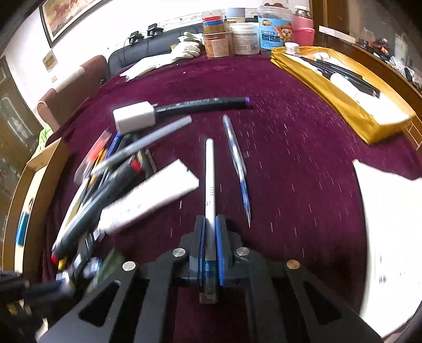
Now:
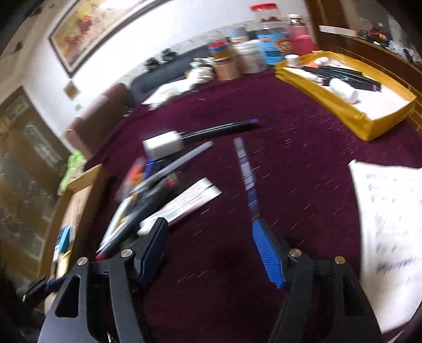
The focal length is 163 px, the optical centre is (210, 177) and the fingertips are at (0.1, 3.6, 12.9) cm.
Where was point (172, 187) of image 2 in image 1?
[138, 170]
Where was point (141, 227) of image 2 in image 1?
[101, 219]
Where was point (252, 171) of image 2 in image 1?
[240, 157]
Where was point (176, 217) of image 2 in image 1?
[143, 211]
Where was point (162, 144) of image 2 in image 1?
[131, 117]
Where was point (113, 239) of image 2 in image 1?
[68, 232]
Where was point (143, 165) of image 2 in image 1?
[107, 141]
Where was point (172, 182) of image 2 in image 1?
[139, 164]
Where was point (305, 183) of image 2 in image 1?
[305, 178]
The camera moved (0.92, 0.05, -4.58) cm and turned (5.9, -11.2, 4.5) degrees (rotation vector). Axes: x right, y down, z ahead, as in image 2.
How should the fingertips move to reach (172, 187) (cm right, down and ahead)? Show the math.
In image 1: (138, 170)
Lens distortion: small
With the camera's turn undone = (138, 170) rotated by (-5.9, 11.2, -4.5) degrees = (174, 191)
Shift in y = 191 − 187 = 4 px, too small to triangulate
Depth by eye ≈ 21.7 cm
Right of the camera ≈ -5.2 cm
Down from the camera ≈ 1.4 cm
From the fingertips = (right, down, depth) − fingertips = (-5.2, 1.4, 21.7) − (0.1, 3.6, 12.9) = (-5.3, -2.2, 8.8) cm
Between the fingers? no
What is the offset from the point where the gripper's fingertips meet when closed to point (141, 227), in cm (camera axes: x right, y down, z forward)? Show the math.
In image 1: (101, 219)
Lens distortion: too large to triangulate
Depth by eye ≈ 18.6 cm
Right of the camera ≈ -8.7 cm
Down from the camera ≈ 6.3 cm
From the fingertips = (right, down, depth) − fingertips = (-8.7, 6.3, 18.6) − (0.1, 3.6, 12.9) = (-8.8, 2.7, 5.7) cm
Between the fingers? no
